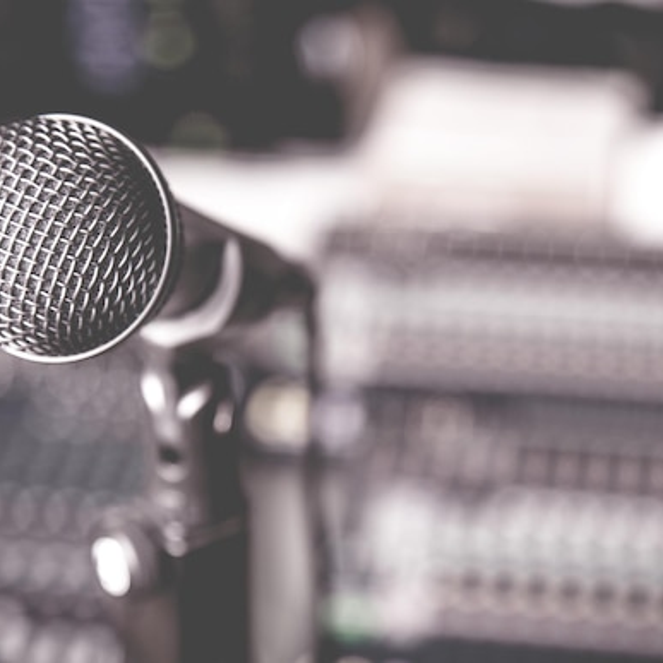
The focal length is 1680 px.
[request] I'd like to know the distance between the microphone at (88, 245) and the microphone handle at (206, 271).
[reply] Roughly 39 millimeters
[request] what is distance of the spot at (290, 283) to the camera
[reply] Roughly 428 millimeters
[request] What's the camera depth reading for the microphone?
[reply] Roughly 360 millimeters
